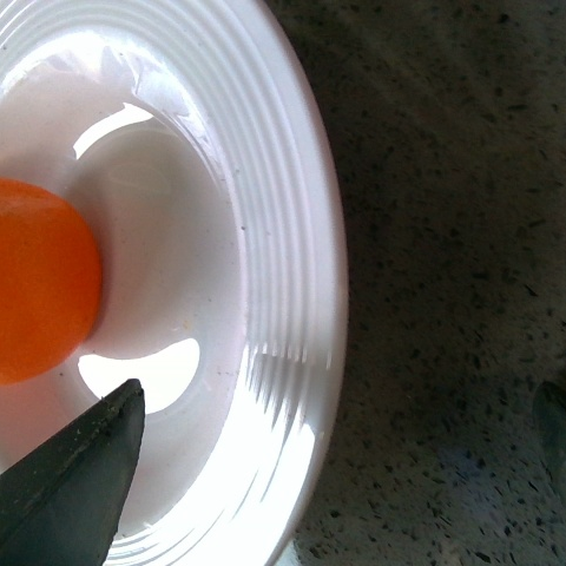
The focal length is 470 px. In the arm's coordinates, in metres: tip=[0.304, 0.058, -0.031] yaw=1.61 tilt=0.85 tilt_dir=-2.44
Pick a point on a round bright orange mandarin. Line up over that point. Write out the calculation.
Round bright orange mandarin: at (11, 254)
Going straight down, the gripper lands at: (337, 393)
Error right in the picture ≈ -0.104 m
Error up in the picture ≈ 0.035 m
Picture right, in the arm's axes = (cos(yaw), sin(yaw)) = (cos(1.61), sin(1.61)) = (-0.039, 0.999)
Picture up, in the arm's axes = (-sin(yaw), cos(yaw)) = (-0.999, -0.039)
Move = error right × picture right + error up × picture up = -0.104 × (-0.039, 0.999) + 0.035 × (-0.999, -0.039) = (-0.031, -0.105) m
Goal = tip + move = (0.304, 0.058) + (-0.031, -0.105) = (0.273, -0.047) m
Distance to move = √((-0.031)² + (-0.105)²) = 0.109 m
Lined up before the move (within 0.02 m)? 0.109 ≥ 0.02, so no
